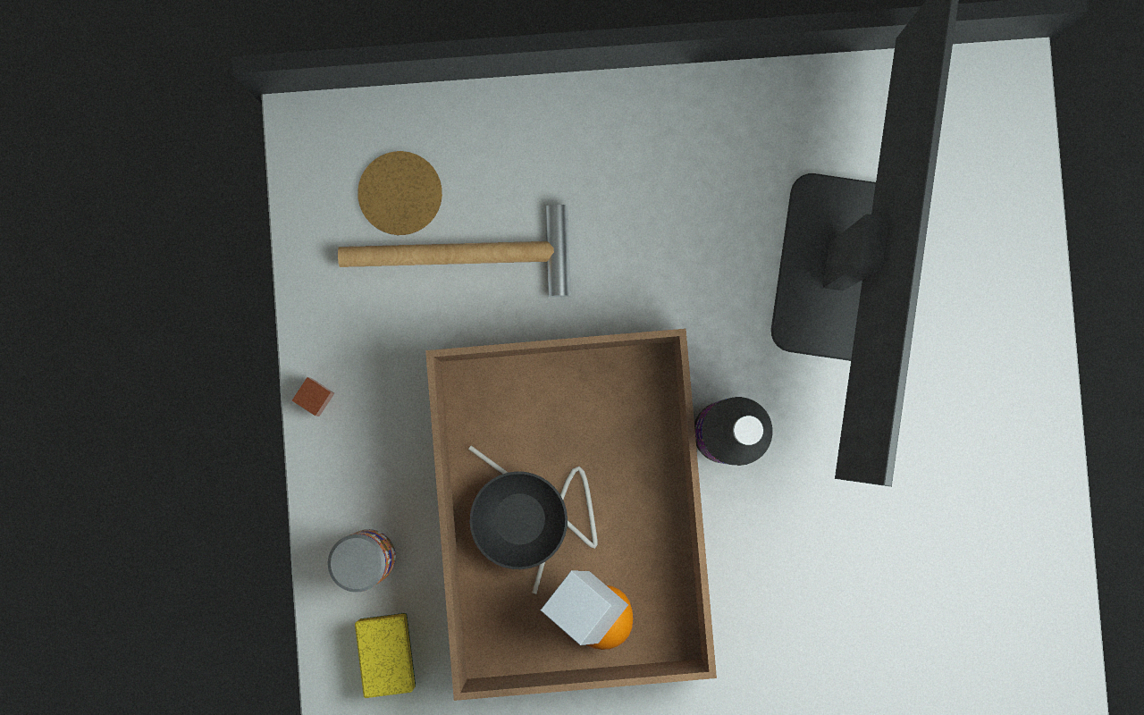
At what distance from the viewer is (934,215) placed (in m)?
2.10

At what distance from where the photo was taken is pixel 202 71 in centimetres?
281.8

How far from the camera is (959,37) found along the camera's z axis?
82.03 inches

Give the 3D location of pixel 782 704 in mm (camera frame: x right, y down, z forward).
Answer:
(254, 418, 2077)

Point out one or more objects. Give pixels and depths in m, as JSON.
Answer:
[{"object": "monitor", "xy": [870, 253], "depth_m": 1.822}, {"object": "hammer", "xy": [480, 253], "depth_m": 2.080}]

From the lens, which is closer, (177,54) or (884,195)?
(884,195)

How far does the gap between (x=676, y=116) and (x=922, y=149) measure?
48.2 cm

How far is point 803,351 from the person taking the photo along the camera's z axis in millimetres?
2088

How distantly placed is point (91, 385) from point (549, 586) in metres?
1.06

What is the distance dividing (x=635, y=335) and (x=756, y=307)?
198mm

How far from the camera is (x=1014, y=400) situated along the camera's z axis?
209.4 centimetres

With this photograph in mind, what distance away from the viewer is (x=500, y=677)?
2.06m

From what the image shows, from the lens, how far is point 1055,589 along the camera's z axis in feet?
6.83

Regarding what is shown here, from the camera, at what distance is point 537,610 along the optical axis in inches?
81.91

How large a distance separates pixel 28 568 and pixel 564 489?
1.13 meters

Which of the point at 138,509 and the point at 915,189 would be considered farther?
the point at 138,509

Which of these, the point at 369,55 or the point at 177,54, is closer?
the point at 369,55

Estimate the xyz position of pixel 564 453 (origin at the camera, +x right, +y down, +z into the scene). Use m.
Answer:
(-0.009, 0.116, 2.090)
